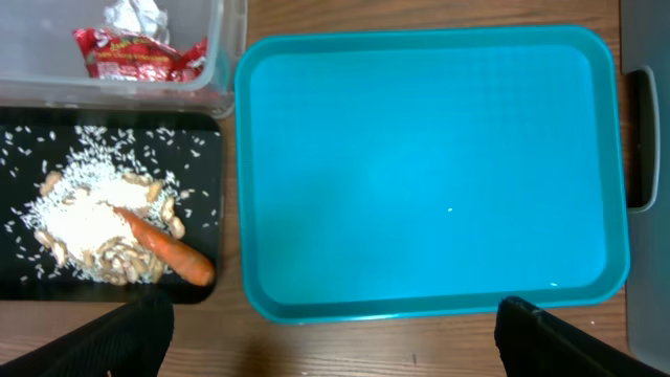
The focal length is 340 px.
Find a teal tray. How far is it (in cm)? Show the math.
Pixel: (433, 199)
Edge pixels: (239, 182), (620, 161)
Size in pixels = sqrt((620 - 239)**2 + (182 - 161)**2) = 382 px
Real size ~ 41.4 cm
Depth = focal length * real size / size in pixels = 340 * 41.4 / 382 = 36.8 cm
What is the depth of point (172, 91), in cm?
27.7
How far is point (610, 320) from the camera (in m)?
0.376
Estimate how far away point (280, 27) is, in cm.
37.7
